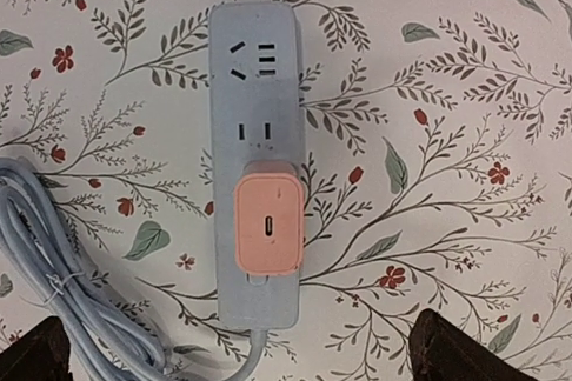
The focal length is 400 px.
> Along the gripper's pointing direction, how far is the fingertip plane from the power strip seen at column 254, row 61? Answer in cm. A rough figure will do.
13 cm
